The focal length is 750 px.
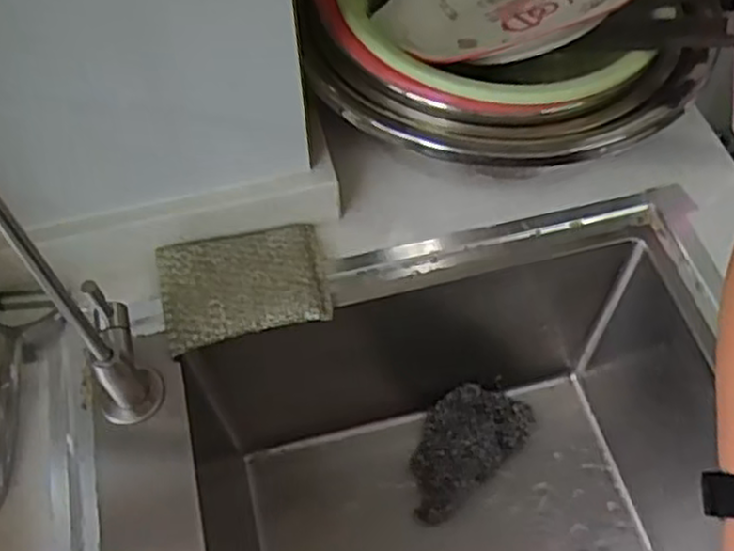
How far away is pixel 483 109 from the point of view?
491 mm

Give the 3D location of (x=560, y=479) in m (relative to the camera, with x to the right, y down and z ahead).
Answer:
(0.177, 0.186, 0.685)

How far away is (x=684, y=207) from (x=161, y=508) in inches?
20.74

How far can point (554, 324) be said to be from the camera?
0.662 meters

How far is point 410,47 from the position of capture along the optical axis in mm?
523

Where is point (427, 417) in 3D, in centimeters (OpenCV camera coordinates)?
(5.6, 13.2, 70.0)

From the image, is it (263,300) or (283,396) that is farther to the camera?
(283,396)

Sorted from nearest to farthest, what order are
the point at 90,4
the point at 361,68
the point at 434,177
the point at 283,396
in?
1. the point at 90,4
2. the point at 361,68
3. the point at 434,177
4. the point at 283,396

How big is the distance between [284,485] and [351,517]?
0.067 meters

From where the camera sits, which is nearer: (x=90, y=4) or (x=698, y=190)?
(x=90, y=4)

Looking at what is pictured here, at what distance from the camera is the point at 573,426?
0.705 metres

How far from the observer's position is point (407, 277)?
1.812 feet

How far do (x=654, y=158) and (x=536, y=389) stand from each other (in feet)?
0.813

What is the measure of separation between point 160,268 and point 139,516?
0.286 meters

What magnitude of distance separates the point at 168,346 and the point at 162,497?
0.243m

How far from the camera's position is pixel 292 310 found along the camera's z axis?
0.524 m

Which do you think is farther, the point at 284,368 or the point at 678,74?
the point at 284,368

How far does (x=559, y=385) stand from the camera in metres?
0.723

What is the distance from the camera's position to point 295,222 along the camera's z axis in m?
0.567

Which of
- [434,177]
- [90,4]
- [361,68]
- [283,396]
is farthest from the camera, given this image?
[283,396]

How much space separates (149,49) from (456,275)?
0.857 feet

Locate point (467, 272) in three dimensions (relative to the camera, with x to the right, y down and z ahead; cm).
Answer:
(7.5, -0.2, 55.6)

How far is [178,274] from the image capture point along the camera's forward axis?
0.538m
